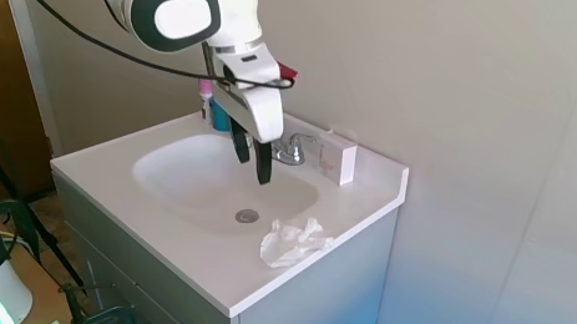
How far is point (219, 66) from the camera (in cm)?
67.2
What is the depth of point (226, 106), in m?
0.777
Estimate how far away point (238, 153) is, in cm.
83.7
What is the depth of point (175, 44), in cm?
61.0
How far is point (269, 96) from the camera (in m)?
0.663
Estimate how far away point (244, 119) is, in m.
0.712
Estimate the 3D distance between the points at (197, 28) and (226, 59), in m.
0.064
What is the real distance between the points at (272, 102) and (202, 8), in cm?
14.6
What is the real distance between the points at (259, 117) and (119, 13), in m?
0.231
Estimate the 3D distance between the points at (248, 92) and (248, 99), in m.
0.009
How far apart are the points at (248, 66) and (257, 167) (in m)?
0.165
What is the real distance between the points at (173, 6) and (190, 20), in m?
0.025
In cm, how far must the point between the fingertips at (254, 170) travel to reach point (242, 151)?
4.5
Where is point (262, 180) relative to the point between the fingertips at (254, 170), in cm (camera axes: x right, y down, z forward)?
1.5, 2.0, -4.1
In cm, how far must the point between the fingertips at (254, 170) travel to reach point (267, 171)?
5.3
